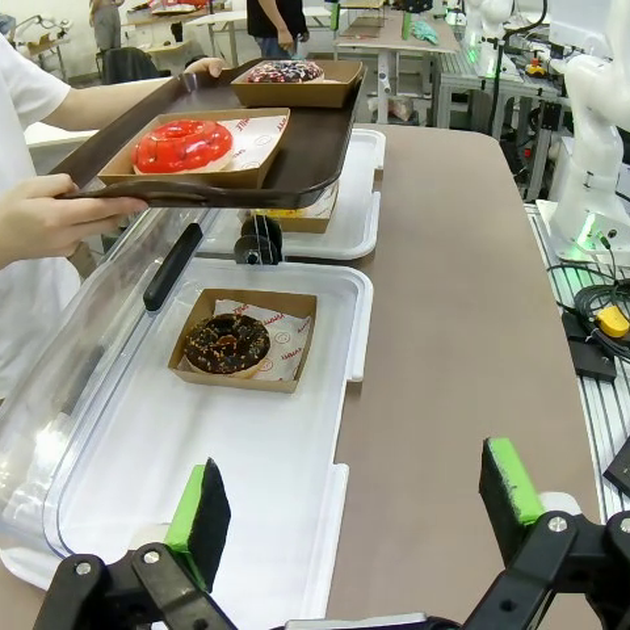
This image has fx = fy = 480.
Query: Quick check: width of the chocolate donut seen at x=226, y=344? Roughly is fine. Don't use digits.
Result: Nine centimetres
